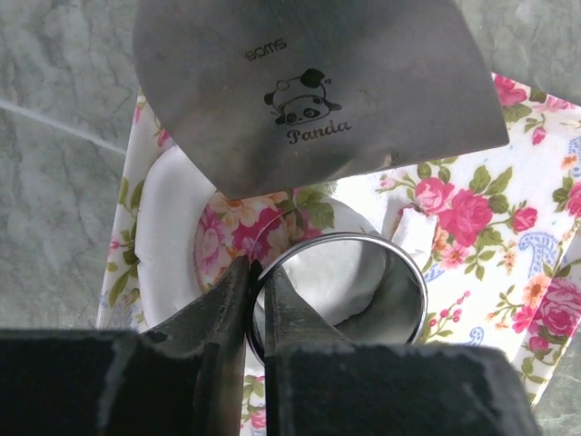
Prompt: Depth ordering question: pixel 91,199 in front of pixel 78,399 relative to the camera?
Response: No

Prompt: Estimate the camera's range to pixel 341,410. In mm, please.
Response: It's about 31 millimetres away.

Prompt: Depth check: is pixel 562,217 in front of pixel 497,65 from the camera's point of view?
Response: No

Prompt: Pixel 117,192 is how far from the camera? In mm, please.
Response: About 139 millimetres from the camera.

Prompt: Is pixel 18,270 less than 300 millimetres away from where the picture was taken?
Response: Yes

